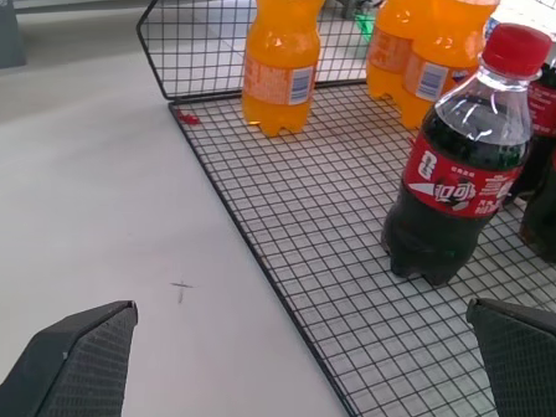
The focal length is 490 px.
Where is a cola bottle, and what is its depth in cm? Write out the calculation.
Position in the image: (458, 171)
Edges: (413, 273), (526, 27)
Span in the image = sqrt((526 - 413)^2 + (273 - 27)^2) = 271 px
True span: about 15.4 cm
Depth = focal length * true span / span in the image = 490 * 15.4 / 271 = 27.8 cm
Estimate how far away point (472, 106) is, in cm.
26.5
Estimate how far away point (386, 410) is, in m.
0.270
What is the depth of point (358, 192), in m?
0.403
